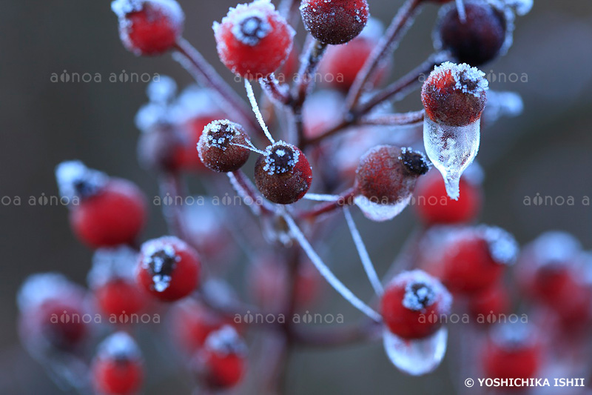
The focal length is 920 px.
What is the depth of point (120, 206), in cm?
13.0
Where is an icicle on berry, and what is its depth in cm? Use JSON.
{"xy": [453, 119], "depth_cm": 9.4}
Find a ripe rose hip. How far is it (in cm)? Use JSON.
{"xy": [101, 205], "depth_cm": 12.9}
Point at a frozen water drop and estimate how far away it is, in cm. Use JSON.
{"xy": [451, 150], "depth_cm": 9.7}
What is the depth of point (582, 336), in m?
0.158
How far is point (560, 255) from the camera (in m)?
0.154
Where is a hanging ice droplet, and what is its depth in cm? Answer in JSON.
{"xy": [416, 352], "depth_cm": 11.6}
